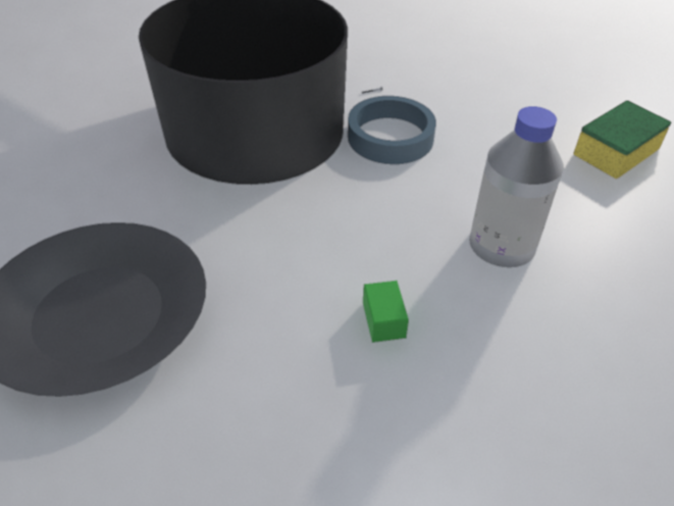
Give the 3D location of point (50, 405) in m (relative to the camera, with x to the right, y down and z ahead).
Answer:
(-0.203, 0.108, 0.453)

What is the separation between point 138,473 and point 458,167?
1.370ft

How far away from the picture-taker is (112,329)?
496 millimetres

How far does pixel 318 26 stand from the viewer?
0.68 metres

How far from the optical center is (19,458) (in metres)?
0.42

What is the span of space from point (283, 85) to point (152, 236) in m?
0.17

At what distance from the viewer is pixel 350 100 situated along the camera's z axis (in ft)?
2.42

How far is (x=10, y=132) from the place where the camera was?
685 millimetres

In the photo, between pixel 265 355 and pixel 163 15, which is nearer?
pixel 265 355

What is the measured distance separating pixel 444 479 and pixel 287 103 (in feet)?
1.13

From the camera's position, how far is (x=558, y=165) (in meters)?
0.49

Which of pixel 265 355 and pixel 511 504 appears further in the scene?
pixel 265 355

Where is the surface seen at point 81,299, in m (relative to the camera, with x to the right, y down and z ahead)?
(-0.207, 0.038, 0.517)

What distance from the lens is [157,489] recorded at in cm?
41.0

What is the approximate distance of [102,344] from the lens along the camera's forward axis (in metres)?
0.49

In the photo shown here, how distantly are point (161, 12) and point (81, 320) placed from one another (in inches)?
12.94
